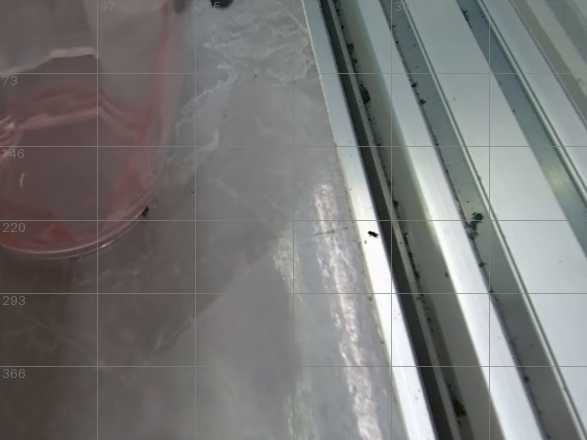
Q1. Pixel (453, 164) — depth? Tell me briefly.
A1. Looking through the camera, pixel (453, 164) is about 15.9 cm away.

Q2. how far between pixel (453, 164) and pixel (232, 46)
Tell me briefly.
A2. Between pixel (453, 164) and pixel (232, 46), the distance is 8.6 cm.

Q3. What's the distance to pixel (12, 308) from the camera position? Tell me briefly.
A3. The camera is separated from pixel (12, 308) by 10.5 cm.

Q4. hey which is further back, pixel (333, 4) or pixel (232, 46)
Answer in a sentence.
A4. Comparing pixel (333, 4) with pixel (232, 46), the object at greater depth is pixel (333, 4).

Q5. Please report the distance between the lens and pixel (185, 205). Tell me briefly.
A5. The depth at pixel (185, 205) is 13.0 cm.

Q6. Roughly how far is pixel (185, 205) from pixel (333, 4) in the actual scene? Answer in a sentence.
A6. The vector from pixel (185, 205) to pixel (333, 4) has a length of 11.5 cm.

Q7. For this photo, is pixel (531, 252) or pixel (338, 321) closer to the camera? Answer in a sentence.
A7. Comparing pixel (531, 252) with pixel (338, 321), the nearer to the camera is pixel (338, 321).

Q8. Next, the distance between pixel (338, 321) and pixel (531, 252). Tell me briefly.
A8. Pixel (338, 321) and pixel (531, 252) sit about 6.1 cm from each other.

